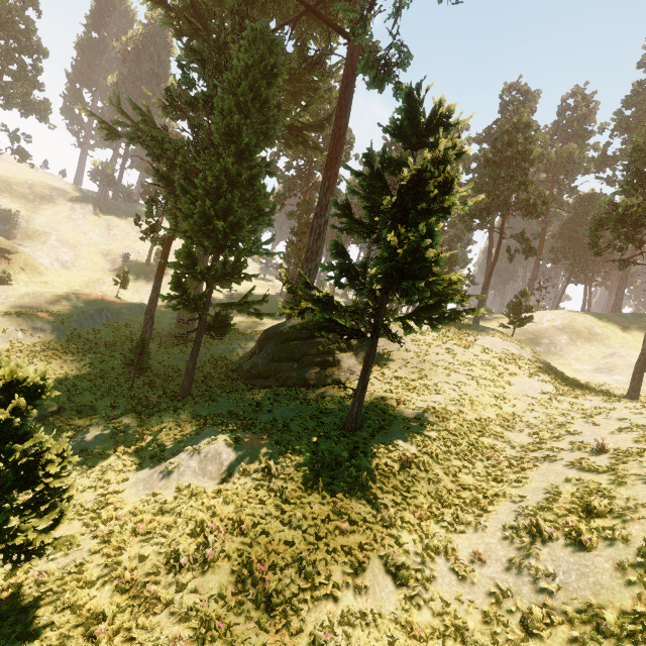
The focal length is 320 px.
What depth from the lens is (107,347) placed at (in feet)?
91.2

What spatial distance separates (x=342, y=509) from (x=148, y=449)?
35.2 ft

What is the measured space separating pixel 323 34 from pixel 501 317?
132ft

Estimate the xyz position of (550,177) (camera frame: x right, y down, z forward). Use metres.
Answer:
(41.97, -26.90, 59.56)

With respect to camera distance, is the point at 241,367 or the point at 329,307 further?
the point at 241,367

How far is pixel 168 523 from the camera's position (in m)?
10.3

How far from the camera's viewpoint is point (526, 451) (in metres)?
14.7

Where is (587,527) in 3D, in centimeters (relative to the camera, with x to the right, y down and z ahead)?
(762, 588, 929)

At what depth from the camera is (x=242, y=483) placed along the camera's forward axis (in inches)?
485

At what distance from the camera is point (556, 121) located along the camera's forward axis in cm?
6025

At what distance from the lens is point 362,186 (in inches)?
675

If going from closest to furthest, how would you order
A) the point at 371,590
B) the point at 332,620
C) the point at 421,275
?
the point at 332,620 < the point at 371,590 < the point at 421,275

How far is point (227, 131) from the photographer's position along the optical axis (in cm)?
1933

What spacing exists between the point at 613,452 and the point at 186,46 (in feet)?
146

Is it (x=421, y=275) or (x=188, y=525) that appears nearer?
(x=188, y=525)

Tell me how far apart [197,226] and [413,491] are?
1955 cm

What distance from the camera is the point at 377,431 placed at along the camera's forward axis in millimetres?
16078

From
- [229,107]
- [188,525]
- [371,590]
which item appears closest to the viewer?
[371,590]

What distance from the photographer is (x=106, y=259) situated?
59250mm

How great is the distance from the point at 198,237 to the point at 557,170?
6778 cm

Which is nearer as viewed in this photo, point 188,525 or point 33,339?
point 188,525

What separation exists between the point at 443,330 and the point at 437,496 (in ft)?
70.5

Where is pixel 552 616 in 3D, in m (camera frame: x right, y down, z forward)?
(5.32, 6.79, 7.48)
